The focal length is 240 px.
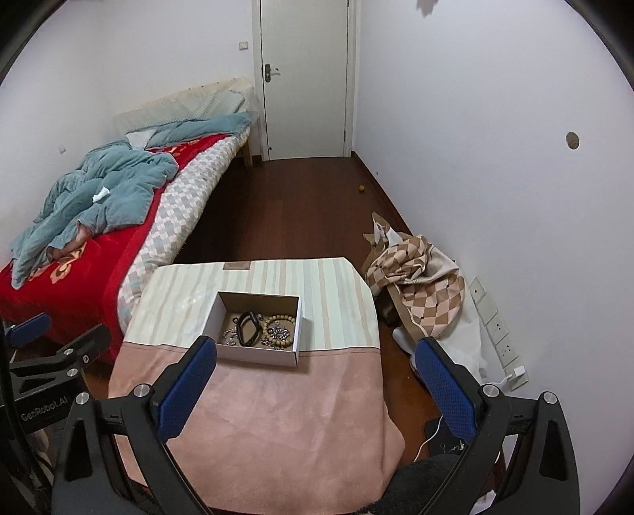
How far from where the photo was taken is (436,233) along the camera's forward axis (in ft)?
3.44

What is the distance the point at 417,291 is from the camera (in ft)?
2.88

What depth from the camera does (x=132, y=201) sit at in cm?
69.3

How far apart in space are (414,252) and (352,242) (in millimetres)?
557

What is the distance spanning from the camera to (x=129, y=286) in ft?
1.71

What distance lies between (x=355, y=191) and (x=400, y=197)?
0.49m

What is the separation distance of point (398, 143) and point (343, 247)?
0.74 meters

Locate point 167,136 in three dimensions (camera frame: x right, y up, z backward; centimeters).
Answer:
(-125.3, 112.0, -155.8)

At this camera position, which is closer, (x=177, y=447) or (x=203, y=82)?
(x=177, y=447)

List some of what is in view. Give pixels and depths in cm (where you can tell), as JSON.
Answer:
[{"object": "wooden bead bracelet", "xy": [281, 332]}, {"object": "small white cardboard box", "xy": [256, 355], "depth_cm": 40.2}, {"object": "black band", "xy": [249, 333]}]

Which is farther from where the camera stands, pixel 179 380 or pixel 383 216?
pixel 383 216

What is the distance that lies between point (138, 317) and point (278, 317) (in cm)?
36.8

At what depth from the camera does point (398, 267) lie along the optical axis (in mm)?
863

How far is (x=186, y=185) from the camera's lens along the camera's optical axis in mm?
921

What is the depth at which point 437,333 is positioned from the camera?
0.72m

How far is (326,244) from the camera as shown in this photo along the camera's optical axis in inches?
53.91

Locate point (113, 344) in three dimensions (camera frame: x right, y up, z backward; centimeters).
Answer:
(-59.2, -22.0, -50.8)

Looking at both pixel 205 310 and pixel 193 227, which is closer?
pixel 205 310
